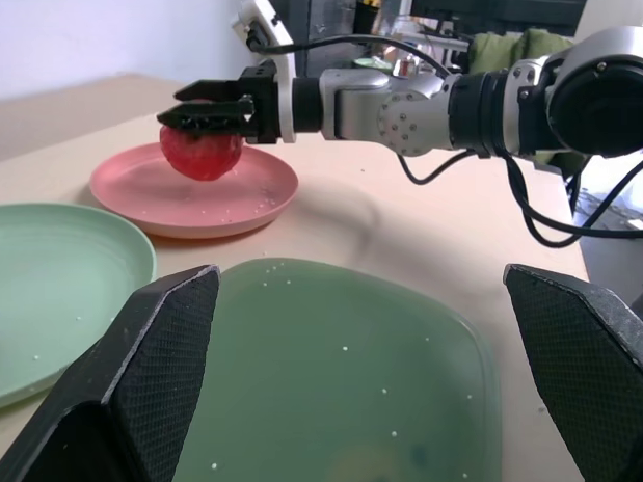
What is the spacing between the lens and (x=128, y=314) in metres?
0.07

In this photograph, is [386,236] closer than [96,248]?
No

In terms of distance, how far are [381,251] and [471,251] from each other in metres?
0.09

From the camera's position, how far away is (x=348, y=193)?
18.21 inches

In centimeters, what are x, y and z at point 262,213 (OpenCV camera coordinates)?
(-5.7, -2.6, 39.6)

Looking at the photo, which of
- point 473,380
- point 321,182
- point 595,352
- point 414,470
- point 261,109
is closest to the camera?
point 595,352

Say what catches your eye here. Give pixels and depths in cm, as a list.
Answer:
- green mat [346, 377]: 24.3 cm

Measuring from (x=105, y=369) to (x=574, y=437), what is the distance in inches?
3.20

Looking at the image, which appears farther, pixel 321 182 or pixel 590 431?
pixel 321 182

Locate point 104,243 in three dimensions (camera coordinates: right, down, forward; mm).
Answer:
(-171, 2, 322)

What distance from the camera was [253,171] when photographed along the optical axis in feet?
1.54

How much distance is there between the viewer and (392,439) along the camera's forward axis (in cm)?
21.2

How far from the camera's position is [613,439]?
0.06 metres

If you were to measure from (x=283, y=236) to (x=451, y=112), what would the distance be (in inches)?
6.89

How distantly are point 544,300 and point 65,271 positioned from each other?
0.31 m

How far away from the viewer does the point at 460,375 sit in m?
0.25

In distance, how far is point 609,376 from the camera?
6.5 cm

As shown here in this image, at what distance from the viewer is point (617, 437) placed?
6.3 centimetres
